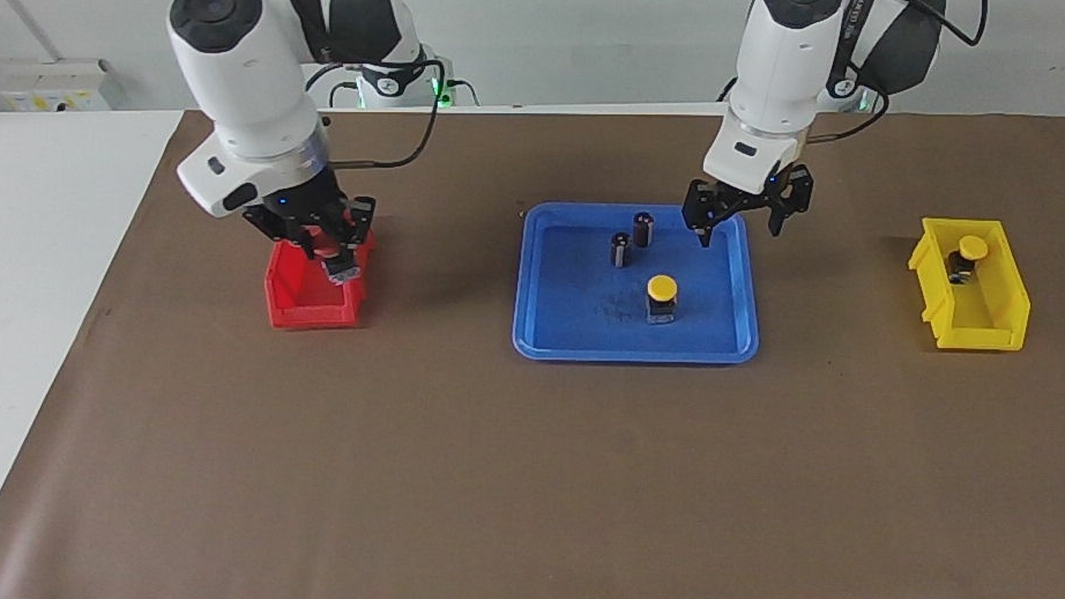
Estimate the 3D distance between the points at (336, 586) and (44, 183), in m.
0.835
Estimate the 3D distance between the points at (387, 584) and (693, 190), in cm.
56.4
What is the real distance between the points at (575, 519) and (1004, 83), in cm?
187.1
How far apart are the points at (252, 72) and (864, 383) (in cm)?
80.1
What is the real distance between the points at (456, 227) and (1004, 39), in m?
1.639
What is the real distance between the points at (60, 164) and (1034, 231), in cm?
155.9
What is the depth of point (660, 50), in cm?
192.9
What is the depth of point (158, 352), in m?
0.961
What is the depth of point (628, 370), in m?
0.960
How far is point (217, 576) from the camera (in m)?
0.803
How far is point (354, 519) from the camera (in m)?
0.839
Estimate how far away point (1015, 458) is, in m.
0.896
